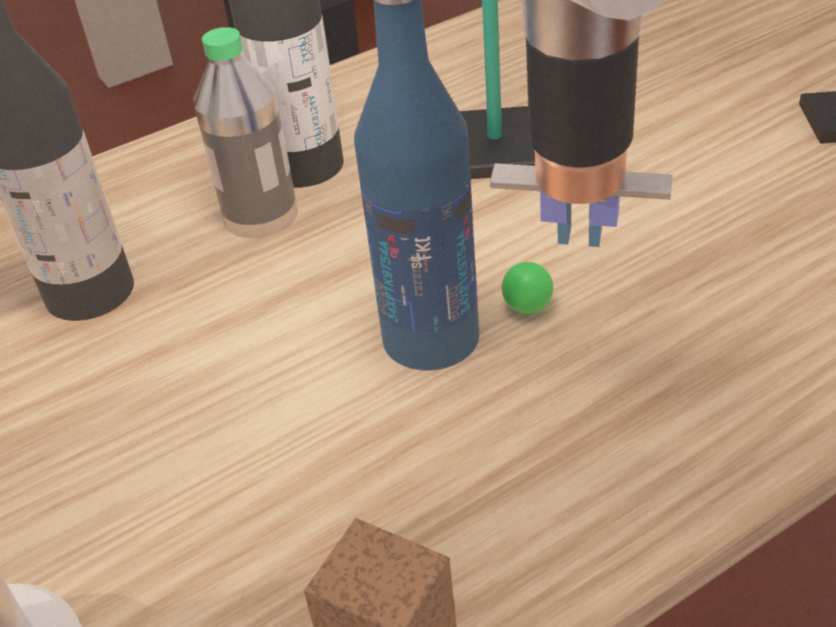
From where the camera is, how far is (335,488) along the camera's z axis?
721 mm

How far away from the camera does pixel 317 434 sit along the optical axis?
758mm

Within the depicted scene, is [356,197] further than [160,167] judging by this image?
No

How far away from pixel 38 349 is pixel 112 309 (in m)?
0.07

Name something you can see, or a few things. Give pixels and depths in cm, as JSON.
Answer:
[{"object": "bottle", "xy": [243, 140], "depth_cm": 86.9}]

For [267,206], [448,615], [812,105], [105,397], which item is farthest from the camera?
[812,105]

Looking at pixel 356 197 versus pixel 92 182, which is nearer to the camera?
pixel 92 182

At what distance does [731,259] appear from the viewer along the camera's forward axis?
0.86 meters

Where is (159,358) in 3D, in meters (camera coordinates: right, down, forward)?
(-0.203, 0.036, 0.831)

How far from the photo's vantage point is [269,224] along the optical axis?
36.58 inches

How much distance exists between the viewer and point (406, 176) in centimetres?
67.9

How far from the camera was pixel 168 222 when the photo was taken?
965mm

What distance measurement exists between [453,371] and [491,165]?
25.1 centimetres

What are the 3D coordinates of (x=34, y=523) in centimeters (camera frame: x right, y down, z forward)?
(-26.1, 14.3, 71.9)

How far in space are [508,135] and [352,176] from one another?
15.2cm

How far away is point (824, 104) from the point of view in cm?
99.4

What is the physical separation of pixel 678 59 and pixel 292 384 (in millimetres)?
577

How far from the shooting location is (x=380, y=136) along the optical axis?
0.67 m
